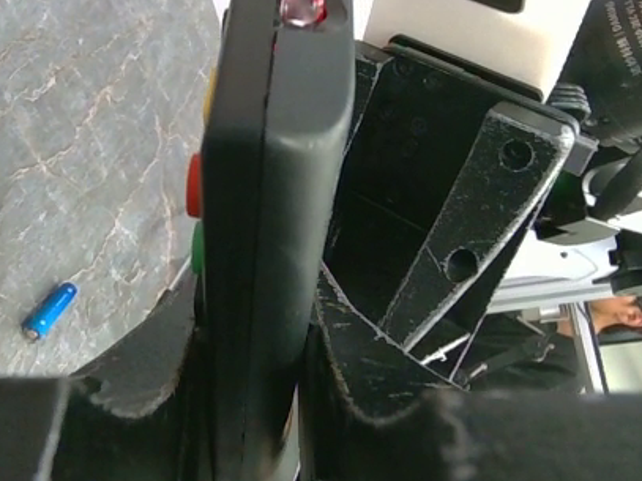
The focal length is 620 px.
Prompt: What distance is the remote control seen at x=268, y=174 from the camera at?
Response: 6.9 centimetres

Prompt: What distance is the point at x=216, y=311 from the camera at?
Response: 8.4 centimetres

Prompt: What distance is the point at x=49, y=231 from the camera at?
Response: 35.5 centimetres

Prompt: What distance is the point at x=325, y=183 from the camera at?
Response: 7.2 centimetres

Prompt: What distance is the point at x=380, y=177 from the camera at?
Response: 18.9 centimetres

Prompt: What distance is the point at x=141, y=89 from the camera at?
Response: 49.2 centimetres

